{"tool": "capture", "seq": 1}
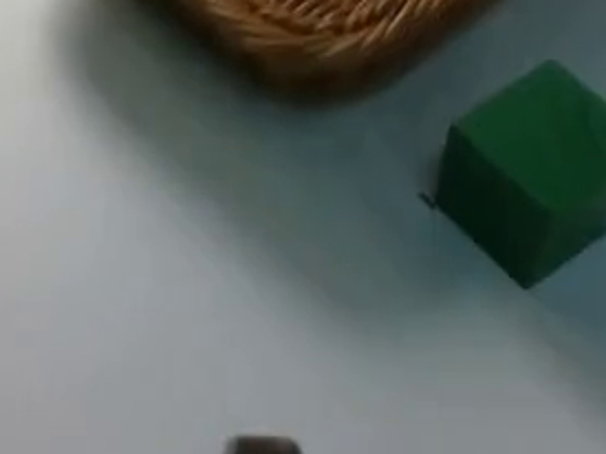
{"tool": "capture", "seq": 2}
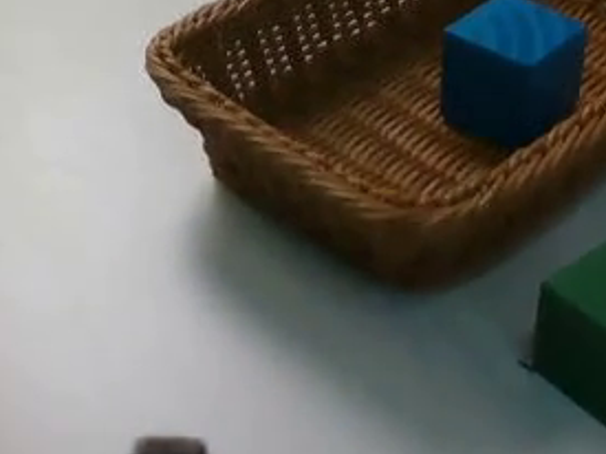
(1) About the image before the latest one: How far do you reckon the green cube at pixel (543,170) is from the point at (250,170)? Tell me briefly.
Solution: Close to 11.4 centimeters.
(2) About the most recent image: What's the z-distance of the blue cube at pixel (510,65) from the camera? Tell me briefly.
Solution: 61.7 centimeters from the camera.
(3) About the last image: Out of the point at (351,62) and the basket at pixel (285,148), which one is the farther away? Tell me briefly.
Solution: The point at (351,62).
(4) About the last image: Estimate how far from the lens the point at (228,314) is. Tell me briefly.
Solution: About 58.7 centimeters from the camera.
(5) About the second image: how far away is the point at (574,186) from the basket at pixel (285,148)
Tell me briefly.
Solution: That's roughly 15.0 centimeters.
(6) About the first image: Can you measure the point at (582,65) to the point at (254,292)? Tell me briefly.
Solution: Approximately 17.0 centimeters.
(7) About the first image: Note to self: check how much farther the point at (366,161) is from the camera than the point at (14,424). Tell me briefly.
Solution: Depth difference is 6.7 centimeters.
